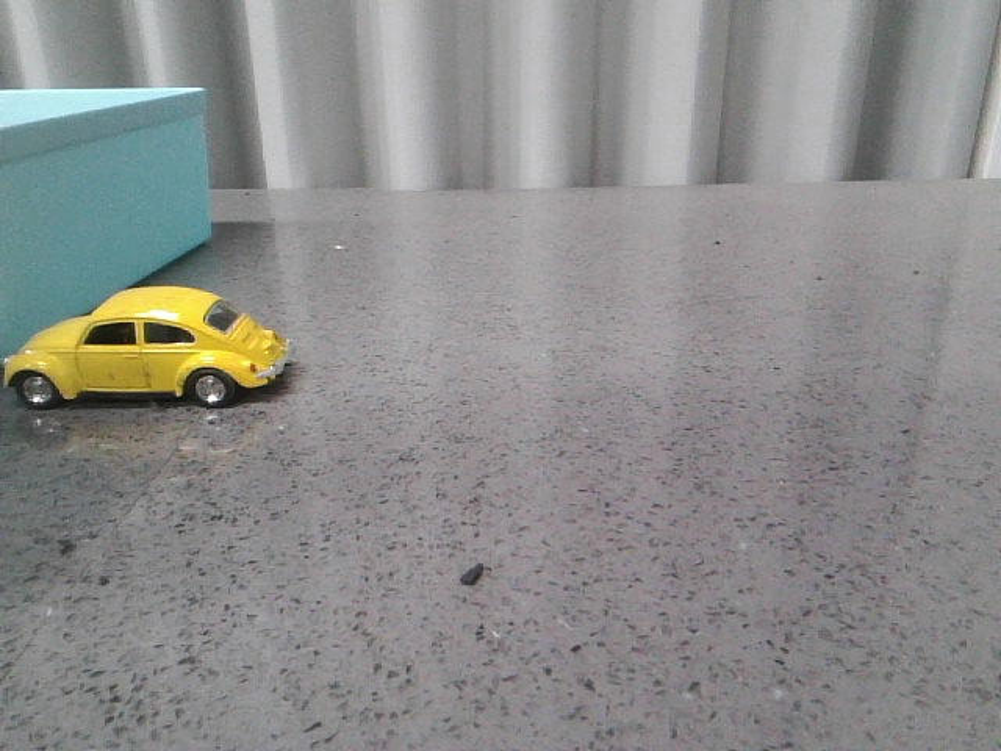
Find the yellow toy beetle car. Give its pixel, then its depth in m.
(150, 340), 0.301 m
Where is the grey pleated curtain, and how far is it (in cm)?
(301, 93), 70.8 cm
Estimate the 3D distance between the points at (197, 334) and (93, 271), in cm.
14.7
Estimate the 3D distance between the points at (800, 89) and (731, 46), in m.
0.091
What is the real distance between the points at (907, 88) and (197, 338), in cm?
70.6
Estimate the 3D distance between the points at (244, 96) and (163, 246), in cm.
38.5
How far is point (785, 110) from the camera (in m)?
0.724
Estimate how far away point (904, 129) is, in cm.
73.3
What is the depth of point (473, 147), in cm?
77.0
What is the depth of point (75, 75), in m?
0.707
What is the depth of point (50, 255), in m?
0.369
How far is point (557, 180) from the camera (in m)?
0.718
